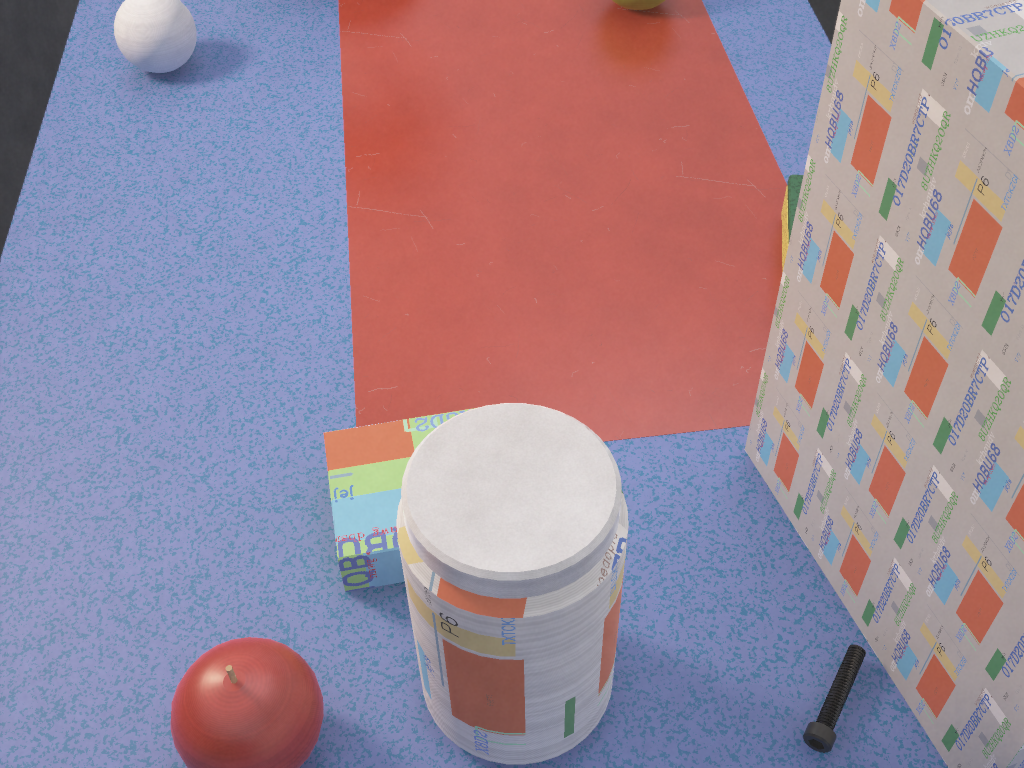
[request] Which is closer: the ball at (155, 34), the jar at (514, 578)? Tell me briefly.
[reply] The jar, by the look of it.
[request] Which is closer: the point at (574, 549), the bolt at (834, 702)? Tell me briefly.
[reply] The point at (574, 549), by the look of it.
[request] Which is closer: the point at (261, 15), the point at (242, 704)? Tell me briefly.
[reply] The point at (242, 704), by the look of it.
[request] Which is closer: the point at (823, 541), the point at (832, 249)? Tell me briefly.
[reply] The point at (832, 249), by the look of it.
[request] Can you tell how far the point at (863, 479) is from the camera? Answer in a sentence.
[reply] It's roughly 470 millimeters from the lens.
[request] 200 millimeters — is the point at (827, 205) closer than that to the camera? Yes or no?
[reply] no
[request] need distance the point at (827, 205) to the bolt at (834, 702)
Tell me briefly.
[reply] Around 208 millimeters.
